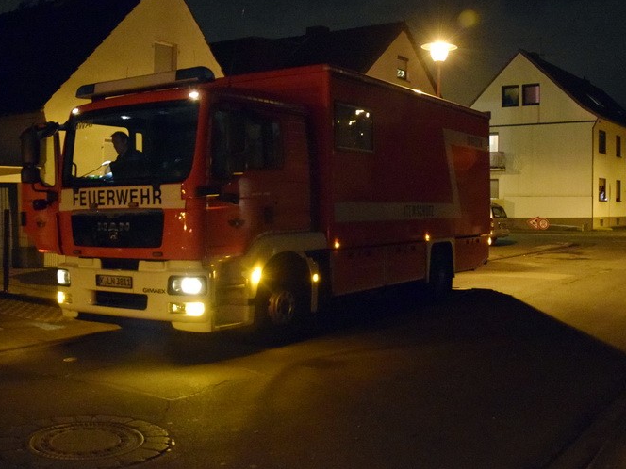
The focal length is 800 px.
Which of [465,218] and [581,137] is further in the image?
[581,137]

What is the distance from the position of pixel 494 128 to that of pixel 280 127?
43387 millimetres

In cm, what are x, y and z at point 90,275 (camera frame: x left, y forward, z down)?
(245, 868, 45)

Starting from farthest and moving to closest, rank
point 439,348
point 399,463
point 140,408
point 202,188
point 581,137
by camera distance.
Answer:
1. point 581,137
2. point 439,348
3. point 202,188
4. point 140,408
5. point 399,463

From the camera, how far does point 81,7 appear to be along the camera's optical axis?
21624mm

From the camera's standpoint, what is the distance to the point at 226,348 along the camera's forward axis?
9.19 m

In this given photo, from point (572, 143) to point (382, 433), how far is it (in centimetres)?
4492

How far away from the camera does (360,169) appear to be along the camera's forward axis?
10.3 meters

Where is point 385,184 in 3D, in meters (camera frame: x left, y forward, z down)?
(-0.99, 10.96, -0.70)

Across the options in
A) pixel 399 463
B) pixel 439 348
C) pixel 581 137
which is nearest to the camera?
pixel 399 463

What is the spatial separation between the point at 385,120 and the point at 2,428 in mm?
6800

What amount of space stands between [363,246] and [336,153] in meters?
1.43

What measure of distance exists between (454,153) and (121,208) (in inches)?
267

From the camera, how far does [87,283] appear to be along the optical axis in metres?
8.70

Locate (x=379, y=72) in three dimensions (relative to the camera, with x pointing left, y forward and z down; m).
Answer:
(-2.76, 33.10, -6.74)

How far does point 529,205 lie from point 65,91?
120 feet

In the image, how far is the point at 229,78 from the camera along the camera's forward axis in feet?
31.2

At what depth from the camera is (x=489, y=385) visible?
751 centimetres

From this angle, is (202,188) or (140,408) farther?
(202,188)

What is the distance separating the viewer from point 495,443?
5.75 meters

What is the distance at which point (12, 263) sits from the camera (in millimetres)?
17076

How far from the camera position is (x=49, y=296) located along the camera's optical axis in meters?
12.6

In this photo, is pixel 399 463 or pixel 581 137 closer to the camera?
pixel 399 463
